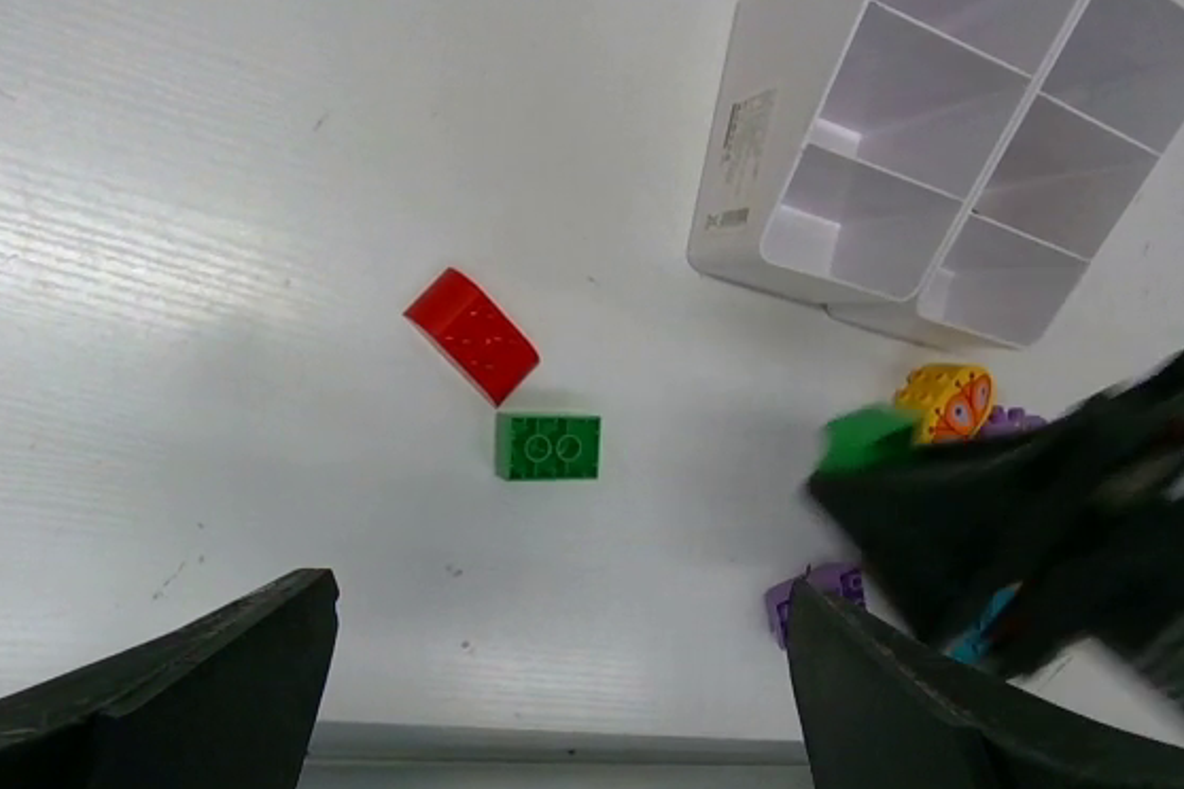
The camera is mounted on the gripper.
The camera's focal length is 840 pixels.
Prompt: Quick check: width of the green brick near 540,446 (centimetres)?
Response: Around 3.2 centimetres across.

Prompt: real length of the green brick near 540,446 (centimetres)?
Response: I'd say 5.1 centimetres.

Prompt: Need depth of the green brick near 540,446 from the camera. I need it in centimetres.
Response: Its depth is about 40.4 centimetres.

